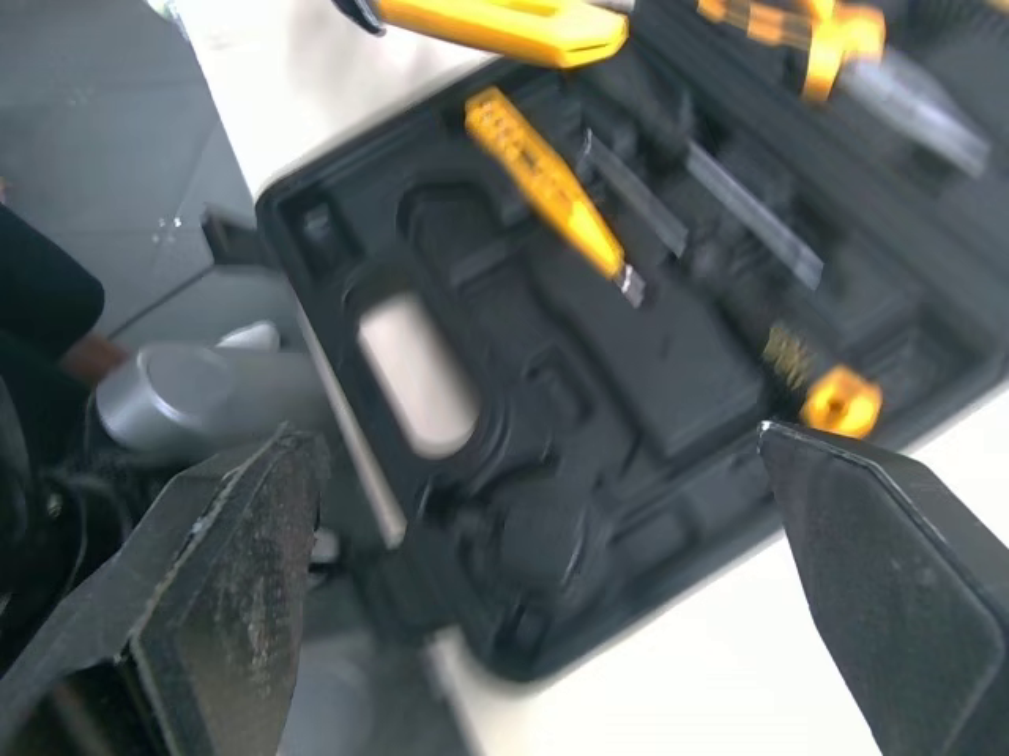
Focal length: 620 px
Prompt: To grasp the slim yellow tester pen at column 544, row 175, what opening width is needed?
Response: Close to 0.8 inches.

